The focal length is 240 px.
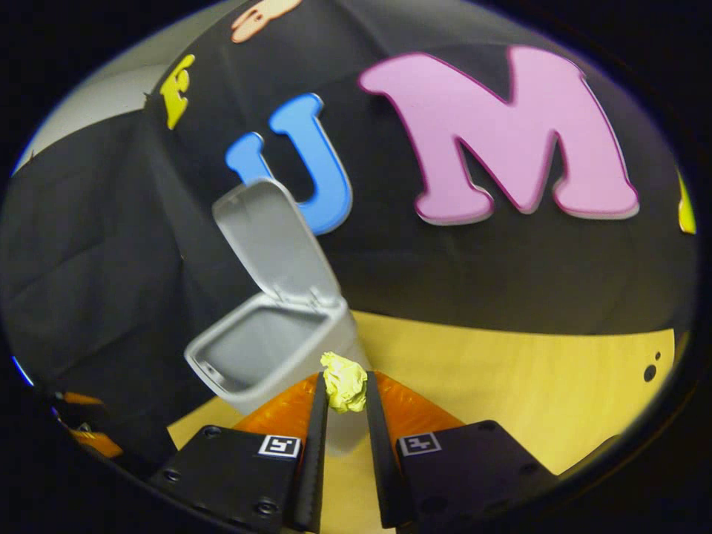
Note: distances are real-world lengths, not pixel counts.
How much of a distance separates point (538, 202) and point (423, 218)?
198 mm

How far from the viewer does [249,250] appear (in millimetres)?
368

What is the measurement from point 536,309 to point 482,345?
157 millimetres

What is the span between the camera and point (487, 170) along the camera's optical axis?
279mm

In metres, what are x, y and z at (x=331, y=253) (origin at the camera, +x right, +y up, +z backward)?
(-0.058, 0.037, -0.553)

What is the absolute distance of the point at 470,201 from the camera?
32.2cm

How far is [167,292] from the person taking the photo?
669 mm

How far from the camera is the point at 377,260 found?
0.499 metres

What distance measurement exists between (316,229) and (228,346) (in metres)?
0.333

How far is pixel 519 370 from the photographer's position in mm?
352

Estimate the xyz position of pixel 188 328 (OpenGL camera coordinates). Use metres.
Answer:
(-0.662, -0.273, -0.741)

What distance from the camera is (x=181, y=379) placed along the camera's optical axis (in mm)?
810

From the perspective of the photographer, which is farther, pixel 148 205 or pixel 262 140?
pixel 148 205

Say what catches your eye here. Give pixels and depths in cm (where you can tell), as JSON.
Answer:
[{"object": "garbage bin", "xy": [267, 352]}, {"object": "crumpled paper", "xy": [344, 382], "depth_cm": 12.6}]

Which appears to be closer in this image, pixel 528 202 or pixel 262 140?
pixel 528 202

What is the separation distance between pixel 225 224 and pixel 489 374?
0.583 metres

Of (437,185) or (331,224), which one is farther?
(331,224)

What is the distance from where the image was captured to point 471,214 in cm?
33.4
